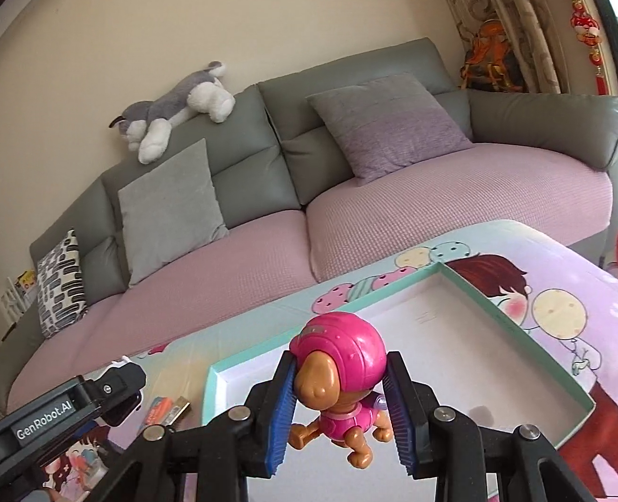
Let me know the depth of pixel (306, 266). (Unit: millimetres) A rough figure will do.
581

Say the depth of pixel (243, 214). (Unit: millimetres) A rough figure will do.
963

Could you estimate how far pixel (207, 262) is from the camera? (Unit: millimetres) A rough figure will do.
726

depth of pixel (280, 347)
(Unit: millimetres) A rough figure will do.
309

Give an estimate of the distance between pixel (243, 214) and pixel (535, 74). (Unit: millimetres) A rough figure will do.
1278

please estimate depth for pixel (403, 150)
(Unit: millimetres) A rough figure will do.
787

